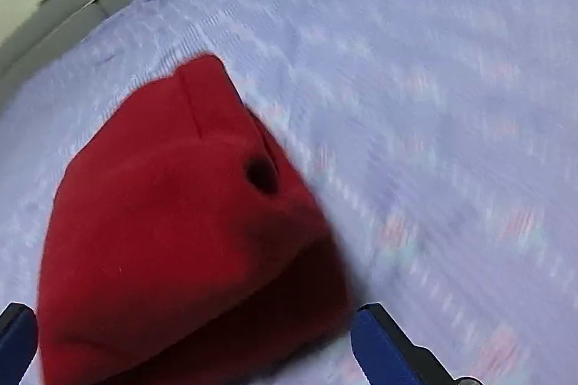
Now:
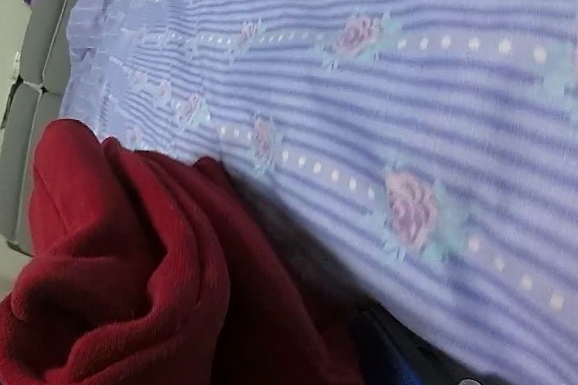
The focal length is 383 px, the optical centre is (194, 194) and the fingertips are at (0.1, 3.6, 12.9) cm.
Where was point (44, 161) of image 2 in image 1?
[192, 77]
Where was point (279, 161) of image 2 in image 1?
[325, 179]
